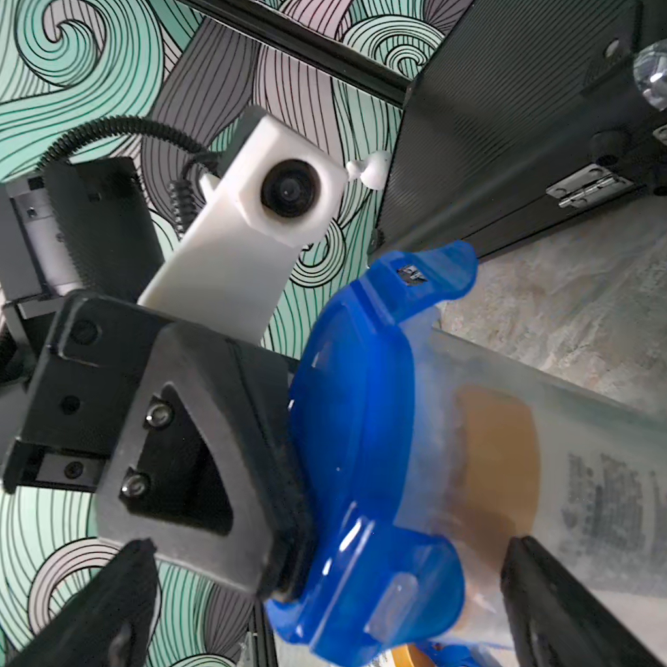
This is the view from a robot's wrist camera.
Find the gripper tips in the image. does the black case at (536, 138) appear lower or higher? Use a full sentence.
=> In the image, the black case at (536, 138) appears higher than the gripper tips.
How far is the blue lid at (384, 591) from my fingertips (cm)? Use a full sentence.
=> From the end effector fingertips to the blue lid at (384, 591) it is 1.7 cm.
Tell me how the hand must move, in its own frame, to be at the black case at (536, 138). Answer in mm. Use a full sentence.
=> You'd move 105 mm to the right, 62 mm up and 168 mm forward.
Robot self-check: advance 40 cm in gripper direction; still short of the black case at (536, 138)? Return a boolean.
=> False
